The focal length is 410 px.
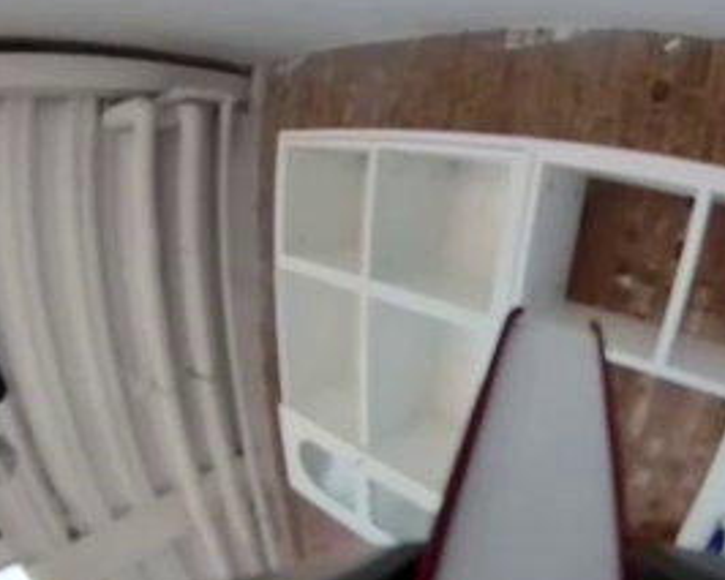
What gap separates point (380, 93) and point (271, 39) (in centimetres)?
41.0

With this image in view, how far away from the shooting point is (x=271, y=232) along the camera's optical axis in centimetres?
166.3

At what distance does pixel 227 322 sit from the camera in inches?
67.63

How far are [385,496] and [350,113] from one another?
42.89 inches

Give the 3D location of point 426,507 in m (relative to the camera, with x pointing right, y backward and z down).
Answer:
(0.115, -0.816, 0.472)

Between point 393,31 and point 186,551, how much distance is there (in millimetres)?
2592

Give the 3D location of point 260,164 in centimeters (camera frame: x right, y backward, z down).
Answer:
(-40.5, -166.7, -48.0)

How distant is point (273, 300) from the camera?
1726 millimetres

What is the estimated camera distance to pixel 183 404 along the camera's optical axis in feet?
5.572

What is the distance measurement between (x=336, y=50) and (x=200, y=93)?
1.569 ft

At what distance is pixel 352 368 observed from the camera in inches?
51.09

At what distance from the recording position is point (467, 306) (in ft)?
2.281

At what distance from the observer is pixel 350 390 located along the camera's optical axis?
1.231 meters

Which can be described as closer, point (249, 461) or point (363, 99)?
point (363, 99)

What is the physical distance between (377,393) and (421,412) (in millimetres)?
210

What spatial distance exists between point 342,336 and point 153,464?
140.7cm

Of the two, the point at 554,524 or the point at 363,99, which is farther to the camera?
the point at 363,99

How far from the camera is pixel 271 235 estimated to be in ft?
5.469

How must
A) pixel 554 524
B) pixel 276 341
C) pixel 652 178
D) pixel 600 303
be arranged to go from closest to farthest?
pixel 554 524 → pixel 652 178 → pixel 600 303 → pixel 276 341

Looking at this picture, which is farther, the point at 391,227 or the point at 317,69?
the point at 317,69

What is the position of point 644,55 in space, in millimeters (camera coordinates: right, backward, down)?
(514, -645, -502)

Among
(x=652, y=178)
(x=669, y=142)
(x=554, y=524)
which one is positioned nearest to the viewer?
(x=554, y=524)

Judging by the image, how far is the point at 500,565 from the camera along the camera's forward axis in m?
0.074
